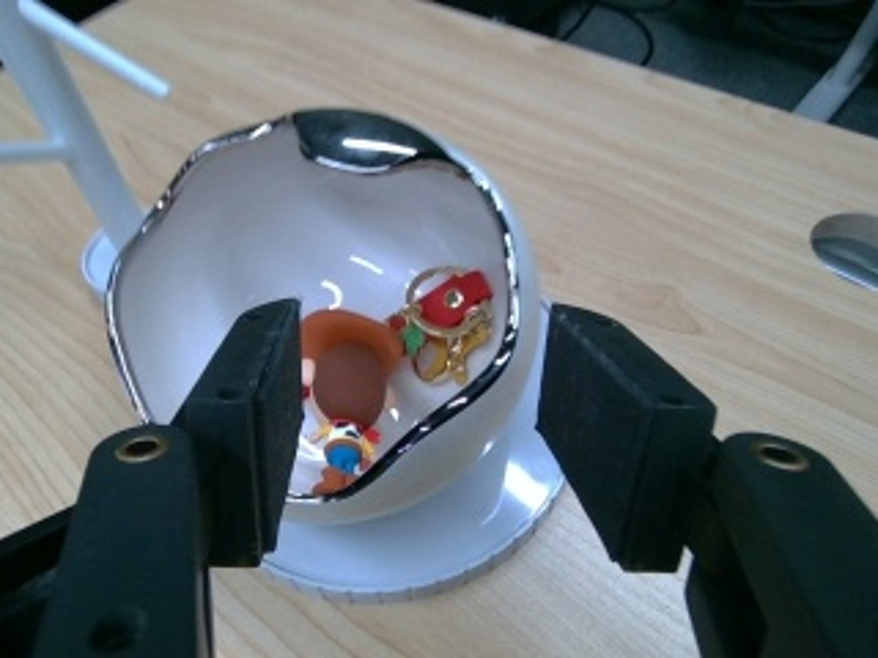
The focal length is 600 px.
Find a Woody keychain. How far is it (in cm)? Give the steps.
Position in the image: (443, 322)
Opposite edges: (432, 380), (449, 266)
Size in the image = √((449 − 432)² + (380 − 266)²) = 115 px
Actual size ≈ 4.4 cm
Depth = focal length × actual size / size in the image = 600 × 4.4 / 115 = 23.0 cm
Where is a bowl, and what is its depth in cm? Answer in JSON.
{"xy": [325, 209], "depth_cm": 23.2}
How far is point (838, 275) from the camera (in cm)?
27.2
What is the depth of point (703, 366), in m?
0.25
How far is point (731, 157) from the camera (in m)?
0.32
